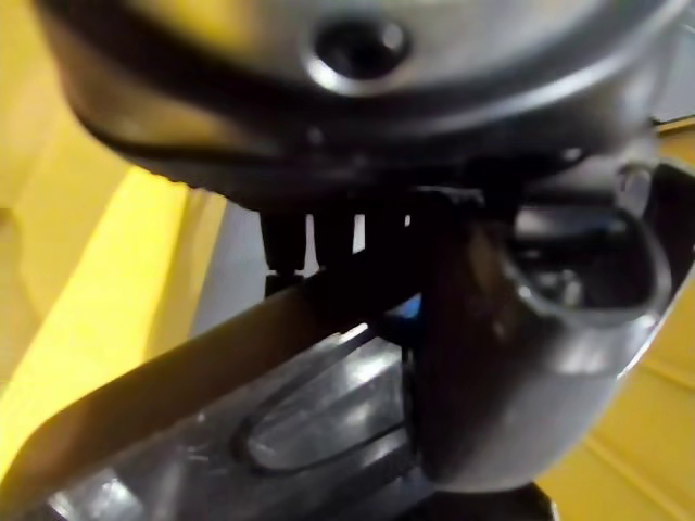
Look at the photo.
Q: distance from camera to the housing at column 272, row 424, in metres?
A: 0.079 m
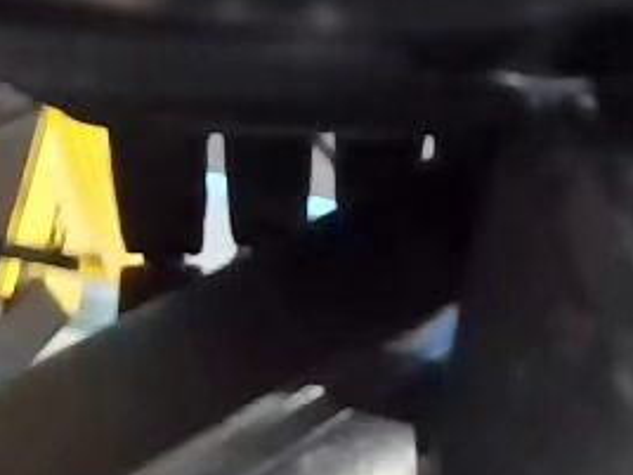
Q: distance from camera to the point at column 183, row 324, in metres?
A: 0.086 m
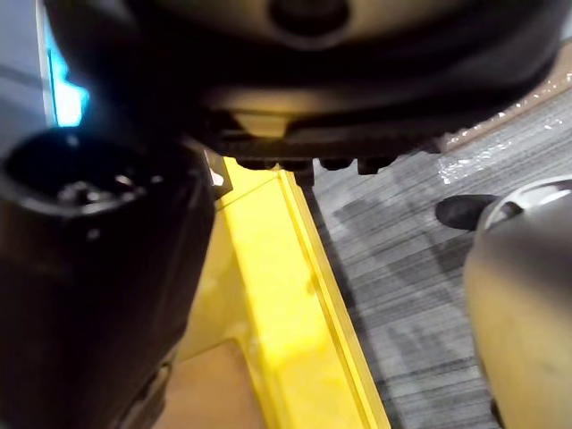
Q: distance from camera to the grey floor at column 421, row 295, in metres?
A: 0.582 m
